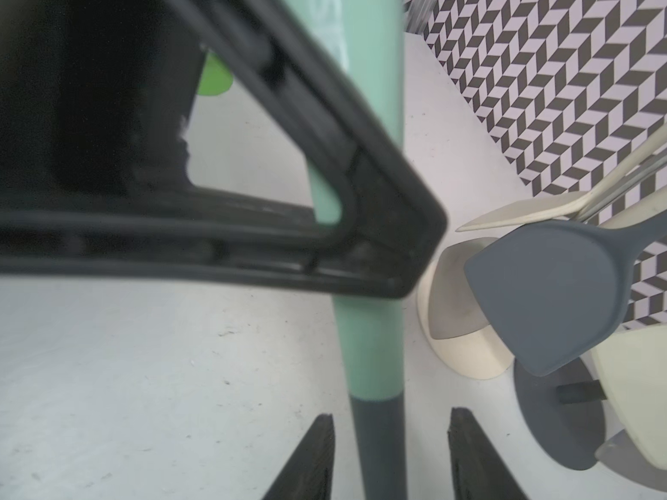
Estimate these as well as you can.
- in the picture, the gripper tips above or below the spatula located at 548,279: below
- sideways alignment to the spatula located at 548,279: 4.5 in right
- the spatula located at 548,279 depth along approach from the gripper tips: 4.0 in
